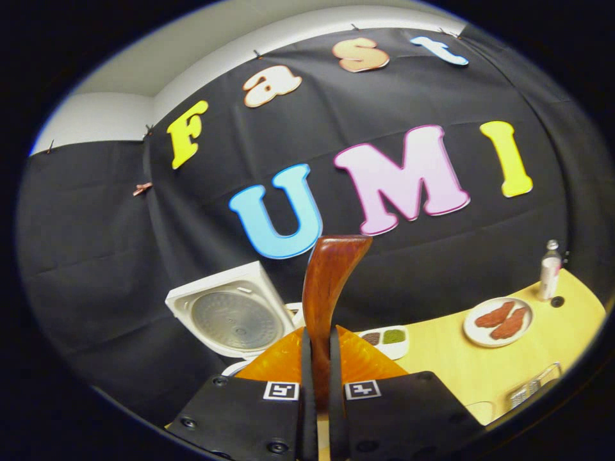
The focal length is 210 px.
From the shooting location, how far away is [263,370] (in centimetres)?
7.9

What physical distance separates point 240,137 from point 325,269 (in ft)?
2.514

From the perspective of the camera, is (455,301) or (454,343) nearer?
(454,343)

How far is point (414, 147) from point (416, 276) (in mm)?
455

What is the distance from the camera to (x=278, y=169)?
0.663 meters

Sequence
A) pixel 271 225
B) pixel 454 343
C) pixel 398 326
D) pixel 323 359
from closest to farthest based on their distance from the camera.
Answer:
pixel 323 359
pixel 454 343
pixel 398 326
pixel 271 225

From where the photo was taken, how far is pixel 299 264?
0.691m

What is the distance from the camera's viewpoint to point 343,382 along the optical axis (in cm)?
6.7

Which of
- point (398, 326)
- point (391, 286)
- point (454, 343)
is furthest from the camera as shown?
point (391, 286)

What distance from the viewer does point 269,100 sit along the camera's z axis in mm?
635

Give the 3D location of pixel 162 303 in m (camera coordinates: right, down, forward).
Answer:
(-0.761, 0.418, 0.793)

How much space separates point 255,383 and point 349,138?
2.180 feet

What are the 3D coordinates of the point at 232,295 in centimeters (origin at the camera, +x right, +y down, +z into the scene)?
(-13.4, 13.0, 33.0)

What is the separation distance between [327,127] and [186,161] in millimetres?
634

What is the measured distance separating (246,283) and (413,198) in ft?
1.663

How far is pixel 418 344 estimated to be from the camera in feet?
1.306

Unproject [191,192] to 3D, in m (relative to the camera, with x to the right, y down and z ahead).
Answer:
(-0.501, -0.186, 0.764)

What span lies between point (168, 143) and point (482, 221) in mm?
1350

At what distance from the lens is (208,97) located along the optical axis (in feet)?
2.278

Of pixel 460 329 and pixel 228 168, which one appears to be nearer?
pixel 460 329

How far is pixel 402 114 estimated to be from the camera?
1.626 feet

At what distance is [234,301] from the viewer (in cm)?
33.5

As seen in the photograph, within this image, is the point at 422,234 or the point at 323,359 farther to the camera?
the point at 422,234
